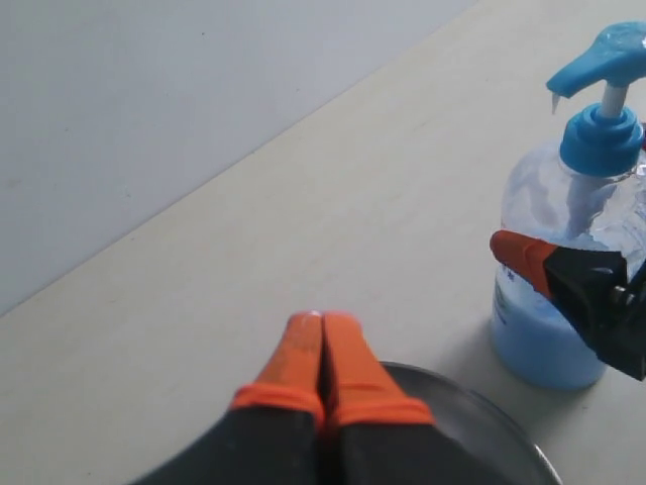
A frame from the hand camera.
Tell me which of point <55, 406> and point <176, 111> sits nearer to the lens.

point <55, 406>

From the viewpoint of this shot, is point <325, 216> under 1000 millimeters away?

yes

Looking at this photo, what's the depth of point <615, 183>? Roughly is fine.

255 millimeters

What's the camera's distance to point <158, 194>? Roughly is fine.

590 millimeters

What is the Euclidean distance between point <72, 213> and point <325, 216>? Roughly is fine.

270 millimeters

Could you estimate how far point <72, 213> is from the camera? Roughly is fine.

532 millimeters

